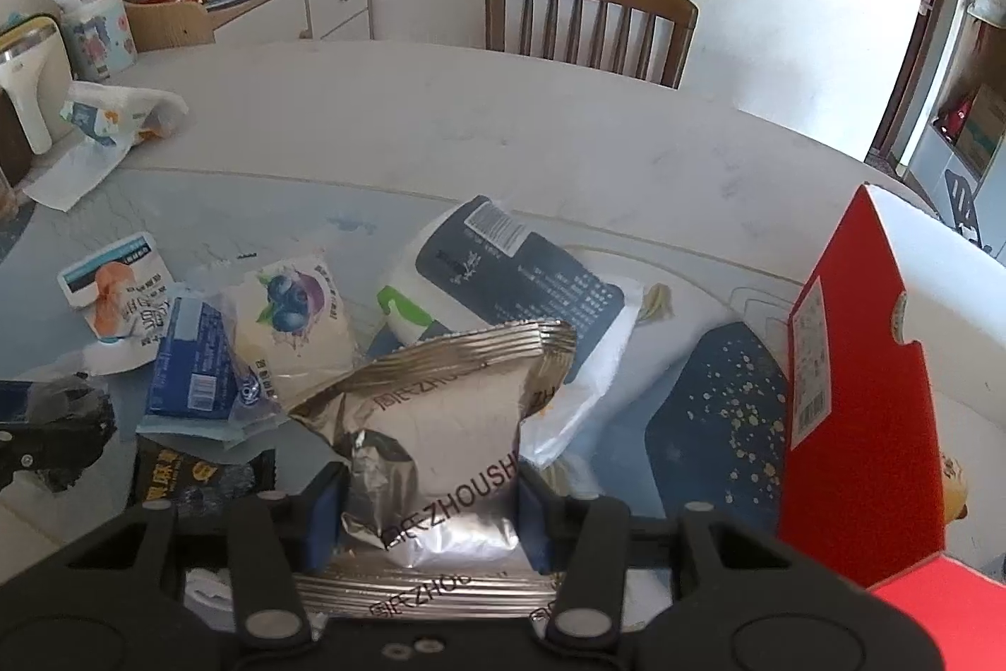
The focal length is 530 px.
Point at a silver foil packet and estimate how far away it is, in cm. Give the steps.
Location: (424, 423)
Endpoints: (426, 341), (470, 564)
Size in pixels = sqrt((470 - 426)^2 + (564 - 341)^2) = 227 px
Physical size: about 5.9 cm
Depth = focal length * physical size / size in pixels = 530 * 5.9 / 227 = 13.8 cm
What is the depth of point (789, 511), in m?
0.196
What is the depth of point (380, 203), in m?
0.347
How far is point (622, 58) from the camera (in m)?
0.995
